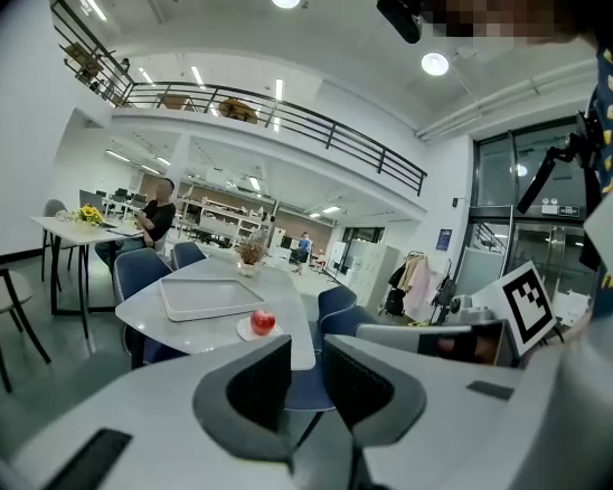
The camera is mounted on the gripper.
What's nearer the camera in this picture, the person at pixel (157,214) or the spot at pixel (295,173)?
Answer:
The person at pixel (157,214).
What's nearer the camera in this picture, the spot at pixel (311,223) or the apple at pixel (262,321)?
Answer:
The apple at pixel (262,321).
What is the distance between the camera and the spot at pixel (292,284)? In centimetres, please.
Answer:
116.9 centimetres.
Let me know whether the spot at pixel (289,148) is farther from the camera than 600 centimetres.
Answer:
No.
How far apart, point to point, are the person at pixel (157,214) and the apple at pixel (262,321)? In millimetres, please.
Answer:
1820 millimetres.
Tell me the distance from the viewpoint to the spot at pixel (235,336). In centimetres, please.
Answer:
44.1 centimetres.
